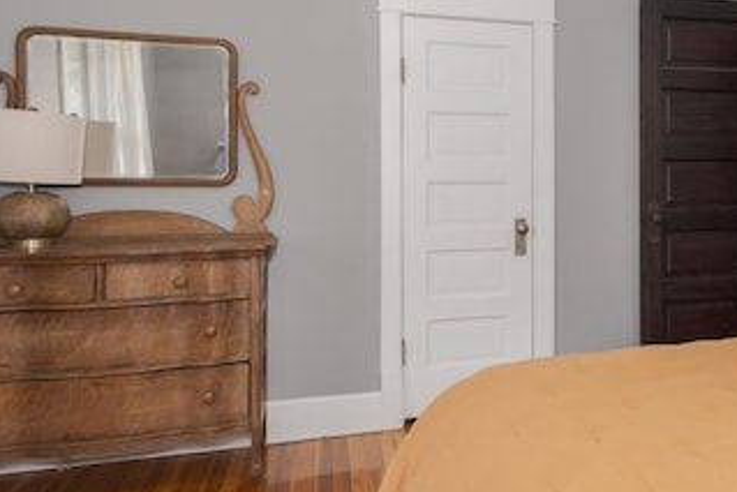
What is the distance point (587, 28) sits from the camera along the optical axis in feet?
10.7

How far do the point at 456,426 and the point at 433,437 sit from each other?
65mm

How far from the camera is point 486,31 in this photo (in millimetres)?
3212

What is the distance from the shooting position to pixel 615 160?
334 cm

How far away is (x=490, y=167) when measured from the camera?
3.27 meters

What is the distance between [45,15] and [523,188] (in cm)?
209

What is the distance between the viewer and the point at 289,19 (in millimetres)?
3124

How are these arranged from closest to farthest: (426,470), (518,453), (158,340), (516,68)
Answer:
(518,453) < (426,470) < (158,340) < (516,68)

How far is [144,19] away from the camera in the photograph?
3.07 meters

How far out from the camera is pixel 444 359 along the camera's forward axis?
133 inches

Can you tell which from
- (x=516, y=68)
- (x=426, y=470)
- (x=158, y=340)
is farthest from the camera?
(x=516, y=68)

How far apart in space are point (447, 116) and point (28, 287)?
172 cm

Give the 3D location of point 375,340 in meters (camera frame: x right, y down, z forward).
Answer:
(0.05, 0.41, 3.30)

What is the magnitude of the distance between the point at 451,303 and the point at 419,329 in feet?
0.61

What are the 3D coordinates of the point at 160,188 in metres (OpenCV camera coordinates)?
(-0.81, -0.25, 3.12)

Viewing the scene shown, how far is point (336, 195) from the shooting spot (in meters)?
3.22

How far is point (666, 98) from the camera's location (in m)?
3.27

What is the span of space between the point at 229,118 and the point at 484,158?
1116mm

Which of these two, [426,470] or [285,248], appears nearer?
[426,470]

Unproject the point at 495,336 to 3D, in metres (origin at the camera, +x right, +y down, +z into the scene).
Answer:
(0.61, 0.42, 3.37)

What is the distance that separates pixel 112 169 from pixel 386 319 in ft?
4.19

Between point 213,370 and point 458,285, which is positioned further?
point 458,285
